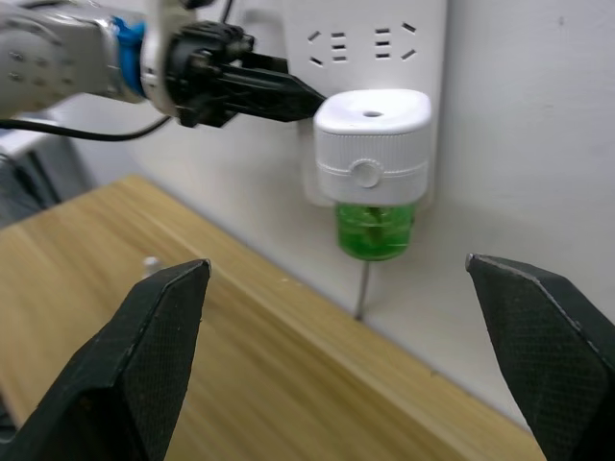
What's the straight distance from the spot at (338, 95) over to the spot at (285, 269)?
A: 0.324 meters B: 0.097 meters C: 0.178 meters
Answer: A
How far into the scene is the spot at (113, 334), counting from the camera?
A: 0.065 meters B: 0.041 meters C: 0.103 meters
Answer: A
Which is the more faraway one, the spot at (341, 70) or the spot at (42, 337)?
A: the spot at (42, 337) B: the spot at (341, 70)
Answer: A
In terms of depth, which comes first from the camera: the spot at (394, 155) or the spot at (174, 367)?
A: the spot at (174, 367) B: the spot at (394, 155)
Answer: A
